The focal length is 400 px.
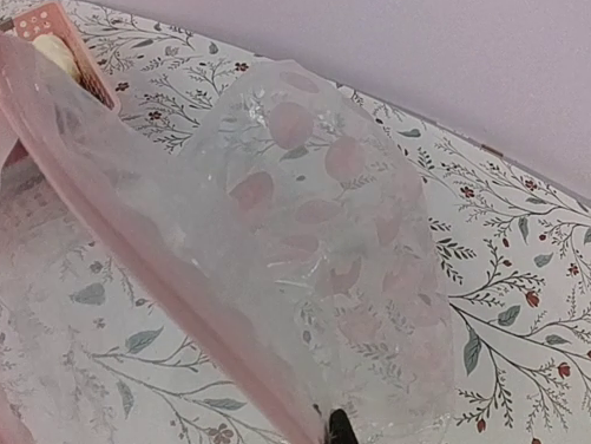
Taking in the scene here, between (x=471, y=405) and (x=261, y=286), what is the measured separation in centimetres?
18.9

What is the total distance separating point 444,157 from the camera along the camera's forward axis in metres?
0.41

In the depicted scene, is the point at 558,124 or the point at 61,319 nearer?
the point at 61,319

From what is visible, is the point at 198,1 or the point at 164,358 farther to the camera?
the point at 198,1

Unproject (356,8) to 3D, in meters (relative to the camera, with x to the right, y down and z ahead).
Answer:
(0.065, -0.232, 0.394)

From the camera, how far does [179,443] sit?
0.789 ft

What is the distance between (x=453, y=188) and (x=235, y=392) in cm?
28.2

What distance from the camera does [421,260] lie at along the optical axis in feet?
1.08

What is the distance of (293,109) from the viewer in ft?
1.30

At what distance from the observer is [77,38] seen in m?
0.35

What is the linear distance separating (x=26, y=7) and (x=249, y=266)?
66.0 cm

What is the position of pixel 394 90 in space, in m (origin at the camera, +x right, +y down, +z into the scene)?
(0.117, -0.157, 0.452)

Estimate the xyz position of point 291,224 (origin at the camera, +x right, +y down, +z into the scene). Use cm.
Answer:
(-0.3, 0.2, 32.8)

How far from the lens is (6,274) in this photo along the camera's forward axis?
290 millimetres

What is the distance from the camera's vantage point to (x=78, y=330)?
0.903ft

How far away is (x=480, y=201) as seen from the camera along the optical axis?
380 millimetres

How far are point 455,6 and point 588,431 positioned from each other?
0.42 meters

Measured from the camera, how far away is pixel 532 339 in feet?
0.99

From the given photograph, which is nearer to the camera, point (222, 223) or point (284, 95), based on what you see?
point (222, 223)

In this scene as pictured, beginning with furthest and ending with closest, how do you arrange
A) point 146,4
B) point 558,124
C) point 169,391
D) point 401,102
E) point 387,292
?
point 146,4
point 401,102
point 558,124
point 387,292
point 169,391

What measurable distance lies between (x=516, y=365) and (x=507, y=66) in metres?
0.30

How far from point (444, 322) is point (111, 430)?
26.7cm

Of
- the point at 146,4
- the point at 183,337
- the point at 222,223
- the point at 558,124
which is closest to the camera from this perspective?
the point at 183,337
